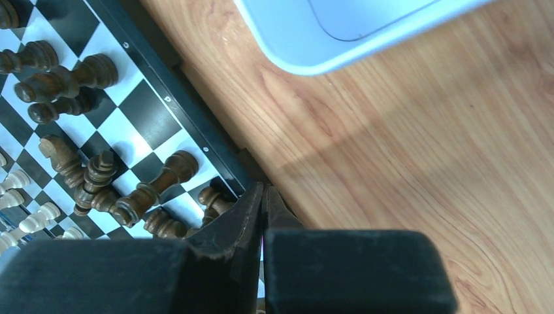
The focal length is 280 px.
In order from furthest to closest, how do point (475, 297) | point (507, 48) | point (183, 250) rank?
point (475, 297)
point (507, 48)
point (183, 250)

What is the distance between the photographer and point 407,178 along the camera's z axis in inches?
5.24

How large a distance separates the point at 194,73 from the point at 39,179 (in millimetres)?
199

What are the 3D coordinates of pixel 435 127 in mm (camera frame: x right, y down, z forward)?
(68, -12, 117)

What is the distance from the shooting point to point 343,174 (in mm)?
145

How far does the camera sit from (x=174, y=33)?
0.141 metres

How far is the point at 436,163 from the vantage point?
0.125 m

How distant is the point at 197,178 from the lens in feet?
0.538

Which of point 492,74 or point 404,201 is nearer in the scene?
point 492,74

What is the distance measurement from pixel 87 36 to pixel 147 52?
37mm

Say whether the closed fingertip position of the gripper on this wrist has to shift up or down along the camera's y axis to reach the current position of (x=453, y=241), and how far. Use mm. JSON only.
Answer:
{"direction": "down", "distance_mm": 25}

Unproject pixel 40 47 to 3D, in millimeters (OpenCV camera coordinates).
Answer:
(-128, -59, 152)

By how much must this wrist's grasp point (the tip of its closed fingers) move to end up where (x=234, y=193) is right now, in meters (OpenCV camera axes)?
(-0.016, 0.004, 0.009)

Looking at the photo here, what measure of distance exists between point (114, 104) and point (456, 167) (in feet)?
0.587

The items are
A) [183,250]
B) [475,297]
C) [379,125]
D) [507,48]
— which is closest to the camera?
[183,250]

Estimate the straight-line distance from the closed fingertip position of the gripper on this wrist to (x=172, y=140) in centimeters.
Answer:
5.7

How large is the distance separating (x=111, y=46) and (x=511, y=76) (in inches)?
6.83

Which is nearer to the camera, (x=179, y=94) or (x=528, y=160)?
(x=528, y=160)

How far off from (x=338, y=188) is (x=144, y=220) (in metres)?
0.147

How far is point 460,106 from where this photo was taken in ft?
0.360

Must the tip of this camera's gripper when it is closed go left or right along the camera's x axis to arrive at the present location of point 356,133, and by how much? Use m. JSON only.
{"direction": "right", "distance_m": 0.045}

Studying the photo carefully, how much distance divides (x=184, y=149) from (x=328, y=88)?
8.5 cm

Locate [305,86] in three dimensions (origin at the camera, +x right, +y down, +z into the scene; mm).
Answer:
(14, -32, 130)

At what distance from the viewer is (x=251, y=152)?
0.161m

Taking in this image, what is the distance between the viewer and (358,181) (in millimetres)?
144

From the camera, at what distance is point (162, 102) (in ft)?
0.476

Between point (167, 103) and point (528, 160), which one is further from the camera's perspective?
point (167, 103)
